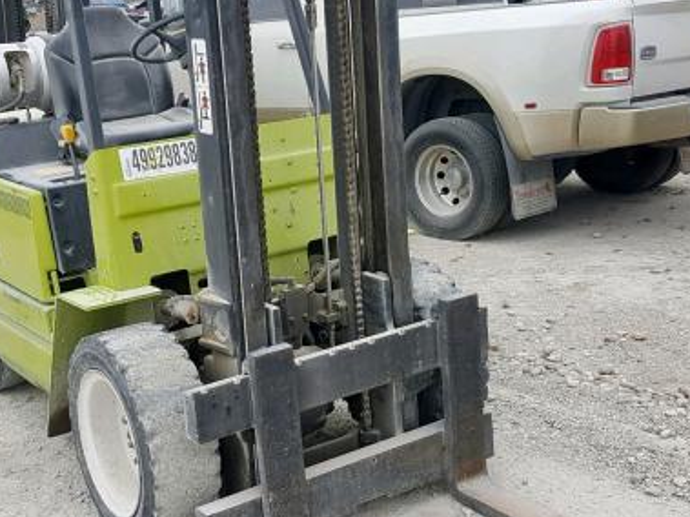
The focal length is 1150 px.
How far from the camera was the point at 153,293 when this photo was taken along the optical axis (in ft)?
14.0

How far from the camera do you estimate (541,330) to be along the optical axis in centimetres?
633

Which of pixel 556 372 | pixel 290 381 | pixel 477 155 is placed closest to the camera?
pixel 290 381

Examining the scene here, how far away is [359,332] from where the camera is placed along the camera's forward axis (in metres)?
4.26

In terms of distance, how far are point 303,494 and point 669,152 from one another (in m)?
6.37

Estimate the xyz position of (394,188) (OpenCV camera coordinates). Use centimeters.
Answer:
(18, -25, 415)

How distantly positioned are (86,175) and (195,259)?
0.55 meters

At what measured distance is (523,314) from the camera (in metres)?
6.64

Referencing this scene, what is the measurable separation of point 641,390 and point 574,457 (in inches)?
32.6

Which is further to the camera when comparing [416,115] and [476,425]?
[416,115]

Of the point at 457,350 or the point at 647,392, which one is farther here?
the point at 647,392

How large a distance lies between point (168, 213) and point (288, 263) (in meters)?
0.58

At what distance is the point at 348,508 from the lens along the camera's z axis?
399cm

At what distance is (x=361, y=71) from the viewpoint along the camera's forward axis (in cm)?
408

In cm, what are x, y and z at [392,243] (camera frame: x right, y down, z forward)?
(17, -6, 418)

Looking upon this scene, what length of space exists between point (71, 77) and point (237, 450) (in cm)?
177

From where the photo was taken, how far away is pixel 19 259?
477 cm

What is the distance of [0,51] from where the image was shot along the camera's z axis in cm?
511

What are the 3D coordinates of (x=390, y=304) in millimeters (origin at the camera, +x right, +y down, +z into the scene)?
(165, 169, 4189)

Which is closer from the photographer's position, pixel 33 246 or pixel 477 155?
pixel 33 246

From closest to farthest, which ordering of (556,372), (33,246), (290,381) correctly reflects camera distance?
1. (290,381)
2. (33,246)
3. (556,372)

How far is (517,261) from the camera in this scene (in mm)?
7854

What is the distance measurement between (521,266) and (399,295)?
364 centimetres
